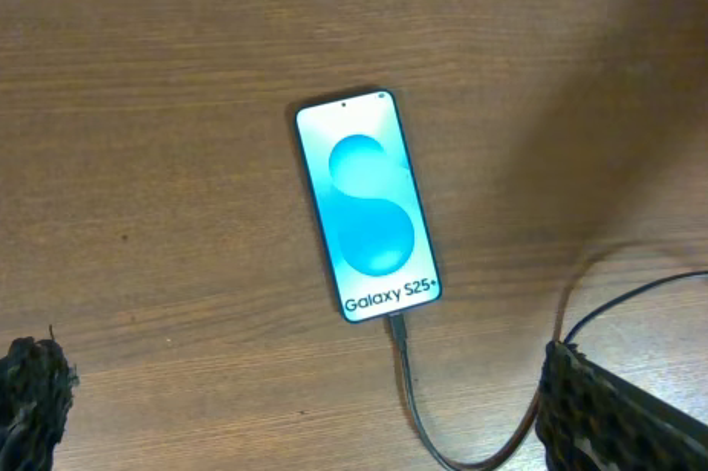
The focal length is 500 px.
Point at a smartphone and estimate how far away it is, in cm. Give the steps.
Position in the image: (349, 127)
Opposite edges: (341, 99), (394, 311)
Span in the image = √((394 - 341)² + (311 - 99)²) = 219 px
Real span ≈ 15.7 cm
Depth = focal length · real span / span in the image = 500 · 15.7 / 219 = 35.8 cm
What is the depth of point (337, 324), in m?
0.360
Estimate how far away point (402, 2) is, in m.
0.379
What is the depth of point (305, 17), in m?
0.369
